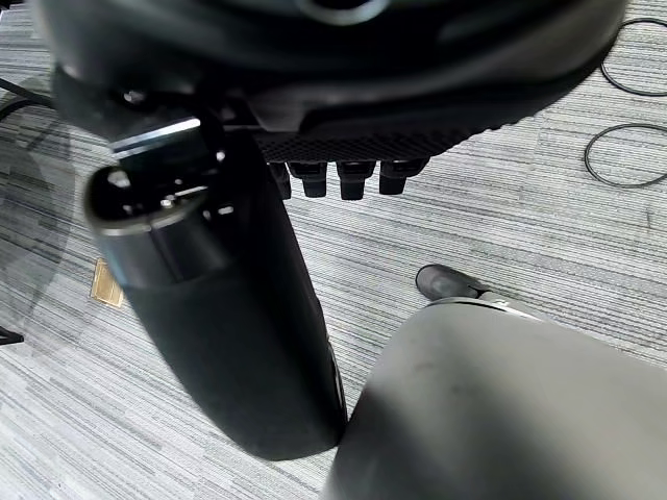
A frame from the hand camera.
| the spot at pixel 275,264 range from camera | 6.1 centimeters |
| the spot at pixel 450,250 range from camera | 58.9 centimeters |
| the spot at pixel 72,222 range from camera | 94.0 centimeters |
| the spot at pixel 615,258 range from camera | 51.0 centimeters |
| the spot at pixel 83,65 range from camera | 4.7 centimeters |
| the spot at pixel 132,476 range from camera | 81.5 centimeters |
